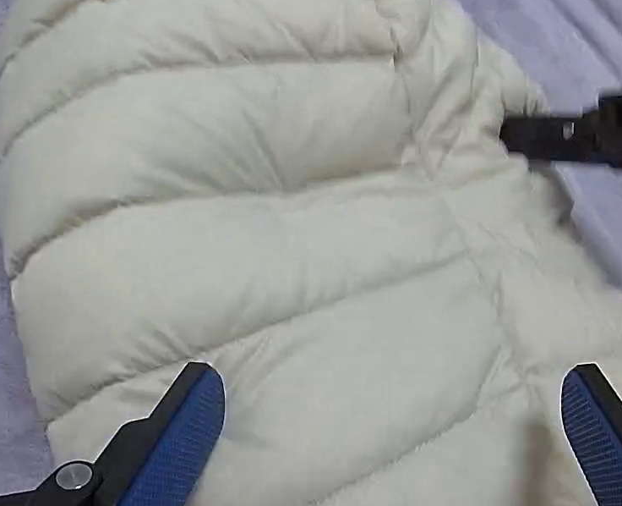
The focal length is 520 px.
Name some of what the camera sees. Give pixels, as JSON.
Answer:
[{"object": "cream quilted puffer jacket", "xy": [262, 195]}]

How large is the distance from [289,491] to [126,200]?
0.088 meters

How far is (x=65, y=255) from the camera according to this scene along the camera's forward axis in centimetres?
13.5

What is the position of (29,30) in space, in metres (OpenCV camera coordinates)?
(-0.107, -0.078, 0.159)

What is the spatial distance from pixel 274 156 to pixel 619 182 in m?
0.253

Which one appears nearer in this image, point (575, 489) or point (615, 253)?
point (575, 489)

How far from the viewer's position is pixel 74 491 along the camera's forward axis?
75 millimetres

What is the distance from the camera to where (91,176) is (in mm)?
138

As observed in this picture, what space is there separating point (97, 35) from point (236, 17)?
4.7 centimetres

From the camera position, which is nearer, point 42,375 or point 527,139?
point 42,375

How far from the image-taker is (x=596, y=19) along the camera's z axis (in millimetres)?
388

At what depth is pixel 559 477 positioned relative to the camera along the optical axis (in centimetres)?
13.6

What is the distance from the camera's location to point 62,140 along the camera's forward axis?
0.144 metres

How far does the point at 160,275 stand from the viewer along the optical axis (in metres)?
0.133

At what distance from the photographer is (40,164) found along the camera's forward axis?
14.4cm

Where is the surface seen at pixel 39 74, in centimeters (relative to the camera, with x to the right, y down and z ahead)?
(-9.5, -5.8, 15.3)

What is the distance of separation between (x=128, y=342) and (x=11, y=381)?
0.119 meters

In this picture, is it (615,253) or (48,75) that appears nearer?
(48,75)
